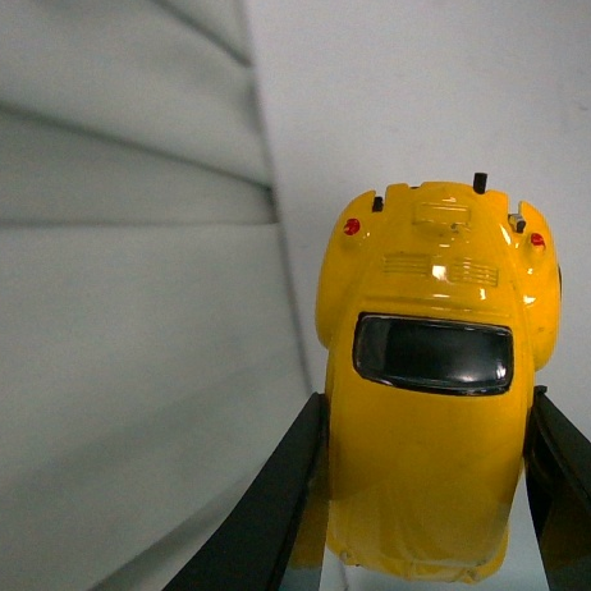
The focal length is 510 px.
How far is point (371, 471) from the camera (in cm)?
8.6
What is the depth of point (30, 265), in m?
0.159
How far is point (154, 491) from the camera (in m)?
0.194
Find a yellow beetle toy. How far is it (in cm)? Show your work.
Pixel: (436, 372)
Opposite edges: (328, 378), (534, 378)
Size in the image = 534 − 328 = 206 px
Real size ≈ 3.5 cm
Depth = focal length × real size ÷ size in the image = 510 × 3.5 ÷ 206 = 8.7 cm
